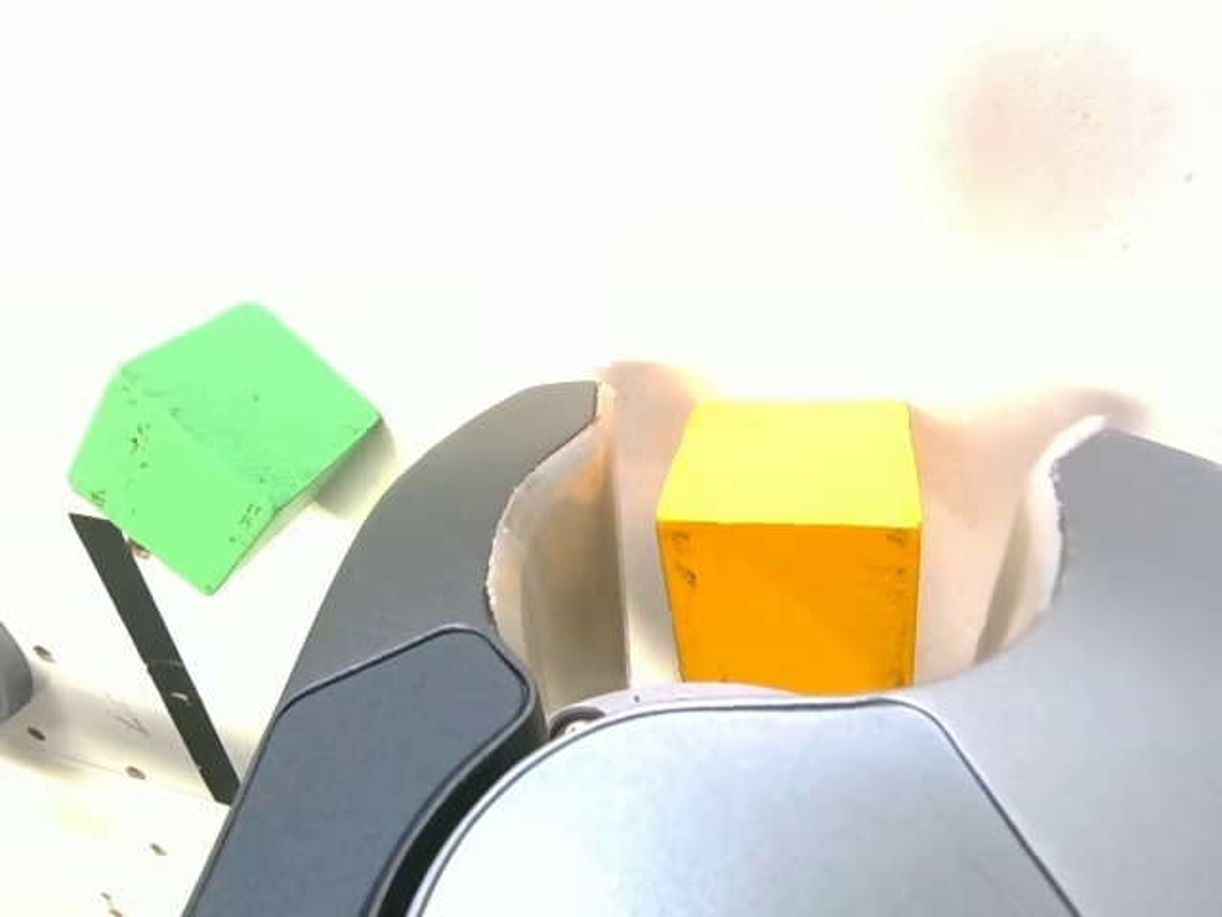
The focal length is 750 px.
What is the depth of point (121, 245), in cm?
17.3
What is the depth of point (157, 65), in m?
0.148
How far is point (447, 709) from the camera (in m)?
0.067
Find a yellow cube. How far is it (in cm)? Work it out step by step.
Position in the image: (787, 545)
Opposite edges: (659, 547), (919, 547)
Apparent size = 919 - 659 = 260 px
True size ≈ 3.9 cm
Distance = focal length * true size / apparent size = 750 * 3.9 / 260 = 11.2 cm
